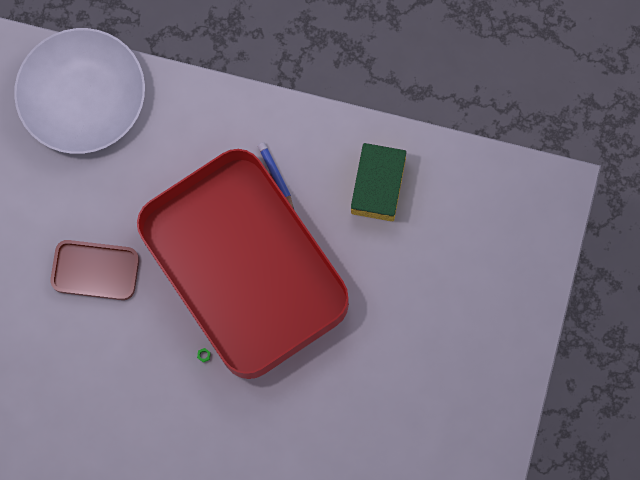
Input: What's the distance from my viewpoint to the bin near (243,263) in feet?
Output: 7.5
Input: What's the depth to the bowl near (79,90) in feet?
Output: 7.7
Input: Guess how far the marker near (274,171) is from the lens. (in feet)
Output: 7.6
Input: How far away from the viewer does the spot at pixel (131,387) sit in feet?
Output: 7.4
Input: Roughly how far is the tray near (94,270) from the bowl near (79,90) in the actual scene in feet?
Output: 0.8
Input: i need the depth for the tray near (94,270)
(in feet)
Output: 7.5
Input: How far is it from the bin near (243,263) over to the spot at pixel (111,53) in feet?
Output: 1.1
